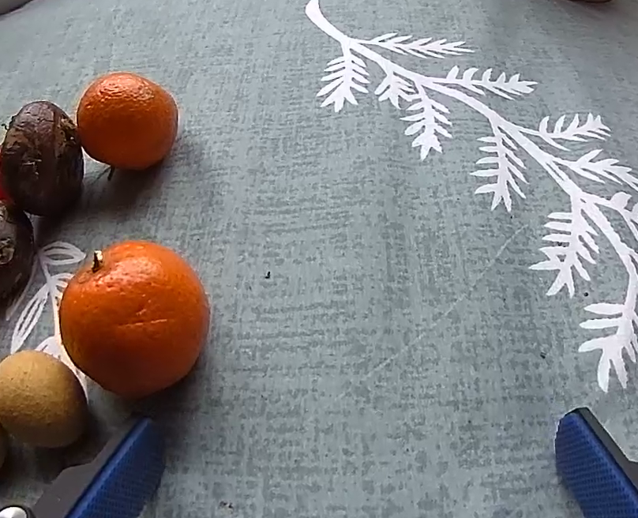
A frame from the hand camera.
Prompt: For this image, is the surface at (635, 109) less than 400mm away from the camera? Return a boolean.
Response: true

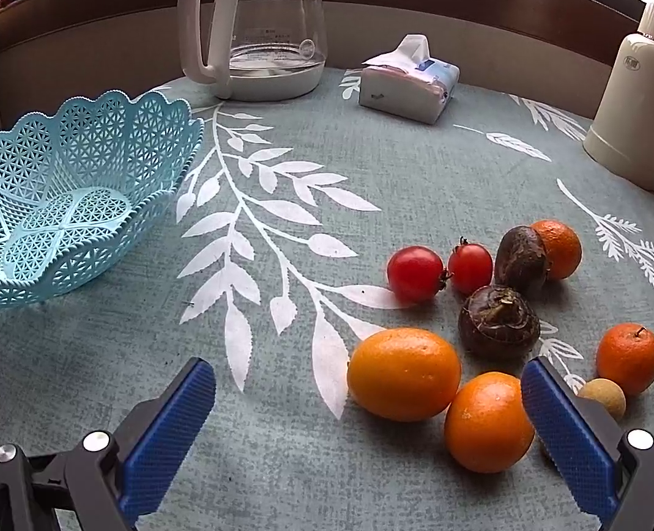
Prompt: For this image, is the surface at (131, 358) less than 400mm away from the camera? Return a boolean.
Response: true

